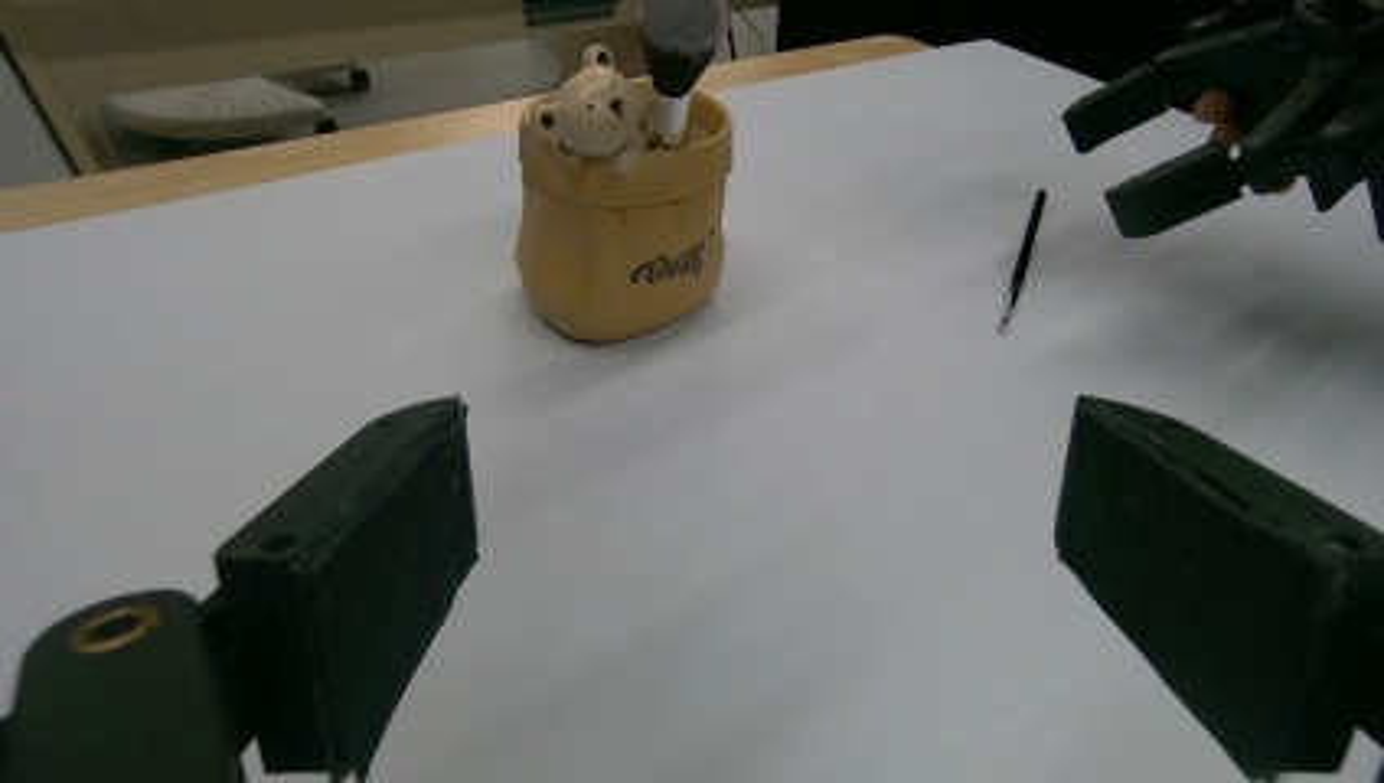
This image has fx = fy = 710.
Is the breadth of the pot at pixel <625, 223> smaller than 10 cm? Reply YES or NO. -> YES
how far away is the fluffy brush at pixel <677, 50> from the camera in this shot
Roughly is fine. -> ~18 cm
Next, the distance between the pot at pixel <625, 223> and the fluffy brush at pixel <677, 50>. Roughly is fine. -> ~7 cm
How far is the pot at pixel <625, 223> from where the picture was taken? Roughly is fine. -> ~25 cm
